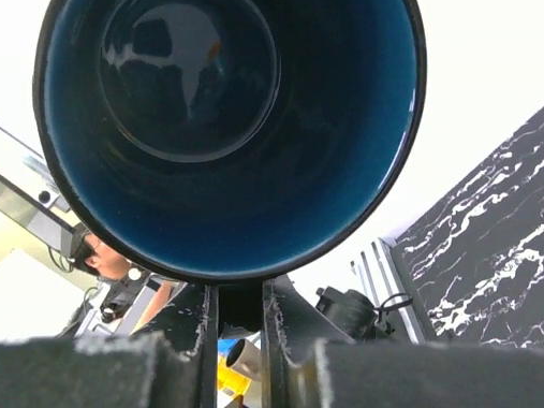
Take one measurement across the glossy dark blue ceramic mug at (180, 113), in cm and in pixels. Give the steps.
True size: about 9.2 cm
Opposite edges: (35, 113), (421, 113)
Size in the image = 421 - 35 = 386 px
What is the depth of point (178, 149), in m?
0.163
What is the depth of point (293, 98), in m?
0.156
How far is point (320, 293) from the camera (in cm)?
53.2
